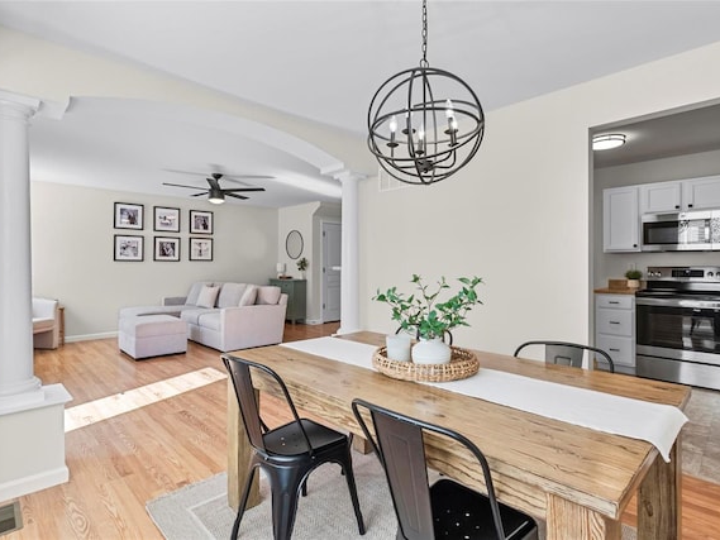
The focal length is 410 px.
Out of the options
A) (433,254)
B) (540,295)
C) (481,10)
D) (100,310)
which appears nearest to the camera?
(481,10)

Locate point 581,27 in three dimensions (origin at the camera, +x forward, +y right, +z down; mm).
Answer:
(2132, 1153, -1264)

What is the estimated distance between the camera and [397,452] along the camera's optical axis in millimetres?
1123

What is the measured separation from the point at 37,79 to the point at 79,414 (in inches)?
95.1

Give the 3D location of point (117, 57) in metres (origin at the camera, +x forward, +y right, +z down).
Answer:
(2.46, -1.43, -1.25)

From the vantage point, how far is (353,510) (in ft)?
6.42

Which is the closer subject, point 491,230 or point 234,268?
point 491,230

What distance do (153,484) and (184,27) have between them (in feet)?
7.89

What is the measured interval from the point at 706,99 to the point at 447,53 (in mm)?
1485

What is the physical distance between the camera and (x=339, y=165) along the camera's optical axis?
3.91 metres

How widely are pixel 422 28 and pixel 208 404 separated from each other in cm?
316

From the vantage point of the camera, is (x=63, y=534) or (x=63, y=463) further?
(x=63, y=463)

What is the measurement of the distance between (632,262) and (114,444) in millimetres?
5199

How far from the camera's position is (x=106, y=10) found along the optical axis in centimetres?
200

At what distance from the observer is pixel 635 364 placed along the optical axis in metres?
4.06

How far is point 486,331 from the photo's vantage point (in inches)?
130

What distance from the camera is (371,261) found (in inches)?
165

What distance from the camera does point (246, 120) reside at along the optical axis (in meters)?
3.16

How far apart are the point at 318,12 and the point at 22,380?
2451 millimetres

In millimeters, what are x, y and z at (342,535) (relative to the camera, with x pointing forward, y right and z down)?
(1820, -77, 1168)

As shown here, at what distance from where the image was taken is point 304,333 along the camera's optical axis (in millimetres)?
7040

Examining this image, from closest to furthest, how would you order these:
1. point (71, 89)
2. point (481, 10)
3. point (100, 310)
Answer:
point (481, 10), point (71, 89), point (100, 310)

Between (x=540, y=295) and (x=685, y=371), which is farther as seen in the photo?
(x=685, y=371)
